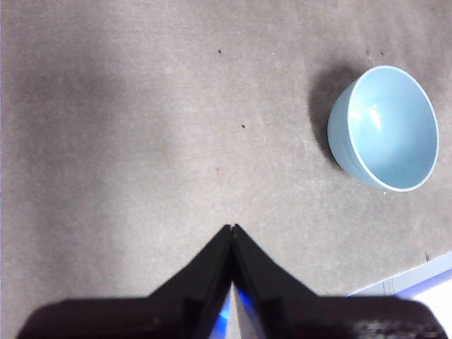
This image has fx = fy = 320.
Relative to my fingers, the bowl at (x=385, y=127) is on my right.
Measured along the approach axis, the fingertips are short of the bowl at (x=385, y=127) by 25.0 cm.
